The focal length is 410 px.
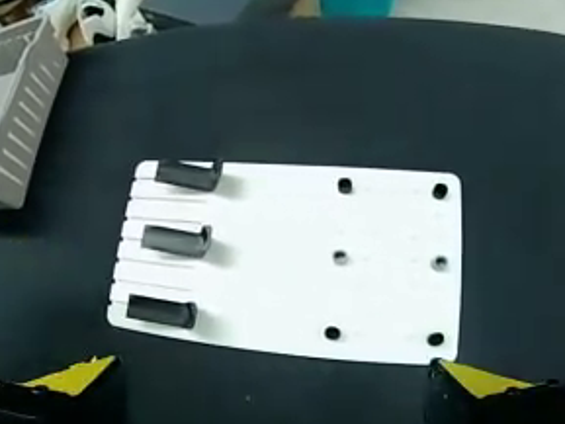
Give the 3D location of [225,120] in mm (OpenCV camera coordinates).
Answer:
(-55, -90, 394)

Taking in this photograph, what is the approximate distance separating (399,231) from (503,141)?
0.139 m

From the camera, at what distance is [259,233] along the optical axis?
34.2 cm

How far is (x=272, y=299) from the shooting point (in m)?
0.323

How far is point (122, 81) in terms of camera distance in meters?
0.439

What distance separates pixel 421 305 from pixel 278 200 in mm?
146

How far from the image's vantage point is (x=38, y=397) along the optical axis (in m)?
0.072

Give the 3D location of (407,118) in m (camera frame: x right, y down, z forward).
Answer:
(0.116, -0.087, 0.363)

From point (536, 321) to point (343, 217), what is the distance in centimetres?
18.9

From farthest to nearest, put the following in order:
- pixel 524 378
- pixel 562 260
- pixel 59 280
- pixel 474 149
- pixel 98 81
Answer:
pixel 98 81
pixel 59 280
pixel 474 149
pixel 562 260
pixel 524 378

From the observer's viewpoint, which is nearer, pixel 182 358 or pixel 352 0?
pixel 182 358

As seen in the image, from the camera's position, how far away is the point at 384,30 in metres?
0.401

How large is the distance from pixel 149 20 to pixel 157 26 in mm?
20

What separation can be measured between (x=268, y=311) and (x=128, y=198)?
181mm

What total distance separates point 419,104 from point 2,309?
48.6cm

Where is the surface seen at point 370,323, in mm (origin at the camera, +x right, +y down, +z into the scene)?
(68, 86, 304)

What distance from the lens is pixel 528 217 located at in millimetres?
315

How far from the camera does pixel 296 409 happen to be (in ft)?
0.984

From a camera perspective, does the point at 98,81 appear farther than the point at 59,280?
Yes

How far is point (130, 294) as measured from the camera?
0.344 meters

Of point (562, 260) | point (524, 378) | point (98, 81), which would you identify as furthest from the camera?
point (98, 81)

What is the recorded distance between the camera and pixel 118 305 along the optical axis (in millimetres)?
344

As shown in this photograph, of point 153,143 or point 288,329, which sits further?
point 153,143
